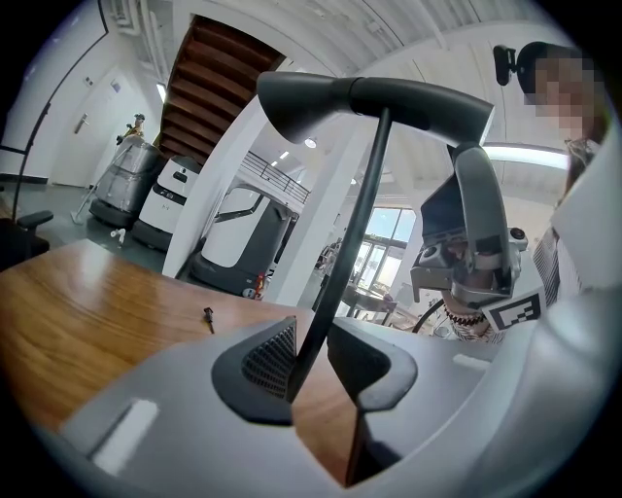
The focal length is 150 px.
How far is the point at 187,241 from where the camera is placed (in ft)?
3.259

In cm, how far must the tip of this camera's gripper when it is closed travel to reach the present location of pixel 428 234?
15.5

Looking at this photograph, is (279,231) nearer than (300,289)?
No

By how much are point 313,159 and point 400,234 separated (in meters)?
5.108

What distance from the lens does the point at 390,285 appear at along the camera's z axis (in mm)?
5582

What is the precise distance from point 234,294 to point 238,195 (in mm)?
969

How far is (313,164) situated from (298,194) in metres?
1.521

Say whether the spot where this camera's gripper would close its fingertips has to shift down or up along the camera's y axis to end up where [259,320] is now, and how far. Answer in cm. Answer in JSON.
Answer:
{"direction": "down", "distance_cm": 19.4}

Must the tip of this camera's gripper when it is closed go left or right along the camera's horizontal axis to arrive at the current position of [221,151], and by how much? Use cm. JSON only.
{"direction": "left", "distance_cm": 67.3}

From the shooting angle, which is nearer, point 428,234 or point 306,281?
point 428,234

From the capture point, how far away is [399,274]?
17.248 ft

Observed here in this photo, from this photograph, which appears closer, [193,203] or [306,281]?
[193,203]

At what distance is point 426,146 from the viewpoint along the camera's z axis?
4.674 feet

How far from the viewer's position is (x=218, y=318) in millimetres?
354

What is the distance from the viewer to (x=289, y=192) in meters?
6.500

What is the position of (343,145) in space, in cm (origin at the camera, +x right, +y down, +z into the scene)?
(30.0, -95.0, 119.5)

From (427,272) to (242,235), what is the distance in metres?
1.395

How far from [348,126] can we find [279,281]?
1668 mm

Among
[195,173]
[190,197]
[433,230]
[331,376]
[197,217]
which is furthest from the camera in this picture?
[195,173]

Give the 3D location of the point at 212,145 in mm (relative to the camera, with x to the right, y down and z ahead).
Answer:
(-1621, -1667, 1848)

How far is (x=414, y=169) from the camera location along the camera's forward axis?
1934 mm

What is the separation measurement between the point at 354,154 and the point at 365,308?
59.14 inches

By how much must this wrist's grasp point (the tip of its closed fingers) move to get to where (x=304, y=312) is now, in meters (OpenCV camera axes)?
(-0.041, 0.266, 0.567)

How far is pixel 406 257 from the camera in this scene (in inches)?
206.72

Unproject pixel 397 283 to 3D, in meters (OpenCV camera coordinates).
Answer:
(3.380, 1.444, 5.237)

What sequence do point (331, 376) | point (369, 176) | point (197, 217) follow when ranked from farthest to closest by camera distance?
point (197, 217), point (331, 376), point (369, 176)

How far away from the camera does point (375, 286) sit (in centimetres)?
609.4
